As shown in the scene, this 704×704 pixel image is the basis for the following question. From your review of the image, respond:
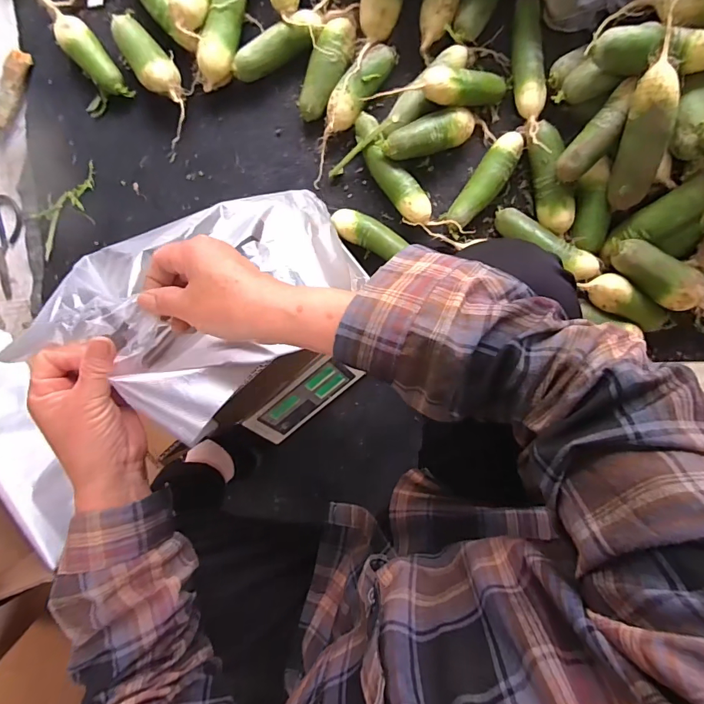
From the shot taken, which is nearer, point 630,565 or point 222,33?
point 630,565

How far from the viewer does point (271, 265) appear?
0.402 metres

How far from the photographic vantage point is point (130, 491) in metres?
0.337

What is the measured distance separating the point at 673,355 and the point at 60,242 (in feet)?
3.836

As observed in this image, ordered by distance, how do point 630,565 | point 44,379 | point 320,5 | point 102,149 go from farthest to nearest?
1. point 102,149
2. point 320,5
3. point 44,379
4. point 630,565

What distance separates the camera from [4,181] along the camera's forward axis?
86.1cm

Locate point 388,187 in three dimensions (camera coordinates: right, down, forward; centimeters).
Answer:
(6.3, -28.2, 71.0)

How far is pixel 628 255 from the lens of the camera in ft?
2.023

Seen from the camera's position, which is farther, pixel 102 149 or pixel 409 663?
pixel 102 149

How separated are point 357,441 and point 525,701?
0.622 meters

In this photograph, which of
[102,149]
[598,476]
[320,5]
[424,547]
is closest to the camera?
[598,476]

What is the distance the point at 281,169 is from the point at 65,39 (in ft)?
1.515

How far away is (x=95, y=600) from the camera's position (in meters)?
0.304

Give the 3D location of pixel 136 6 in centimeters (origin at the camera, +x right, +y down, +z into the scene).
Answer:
(-40.8, -65.2, 78.2)

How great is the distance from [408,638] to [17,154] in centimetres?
109.6

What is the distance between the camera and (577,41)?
2.251ft

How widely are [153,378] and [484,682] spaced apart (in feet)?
0.897

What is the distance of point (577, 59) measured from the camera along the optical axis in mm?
627

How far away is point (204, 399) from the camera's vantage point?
30.8 cm

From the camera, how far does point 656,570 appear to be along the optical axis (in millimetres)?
170

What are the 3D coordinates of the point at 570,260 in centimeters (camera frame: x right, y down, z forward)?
(34.8, -14.6, 66.0)

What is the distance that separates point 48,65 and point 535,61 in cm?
90.1

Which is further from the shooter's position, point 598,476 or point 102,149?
point 102,149
